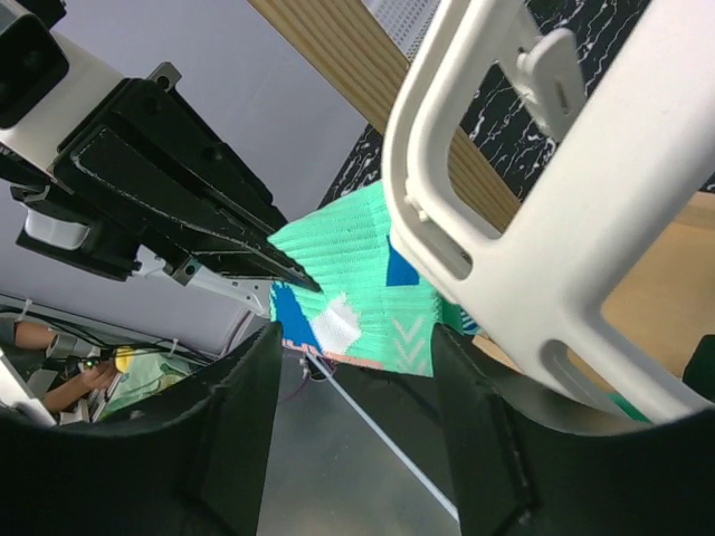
How far off is pixel (131, 80) from whoever took this picture? Reply in plain English.
Answer:
Estimated at 20.1 centimeters.
How far away from the viewer does pixel (369, 380) sit? Reply in plain English.
Answer:
That's 66.7 centimeters.
What's the length of the vector from pixel (122, 217) to pixel (72, 348)? Reply in plain English.
Answer:
Close to 73.3 centimeters.
Distance, pixel (369, 380) to pixel (64, 284)? Reply in plain English.
Answer:
Looks like 56.7 centimeters.
What distance separates pixel (72, 348) from the camera? Reply in plain English.
Answer:
79.9 centimeters or so.
Between pixel (298, 388) and pixel (131, 80), how far is it? Reply in plain English.
Answer:
Straight line: 63.9 centimeters.
is pixel (298, 388) closer than 100 centimeters to the camera
Return a boolean.
Answer:
True
Guess how far pixel (122, 217) is from the lens. Reply in plain English.
Answer:
I'd estimate 21.9 centimeters.
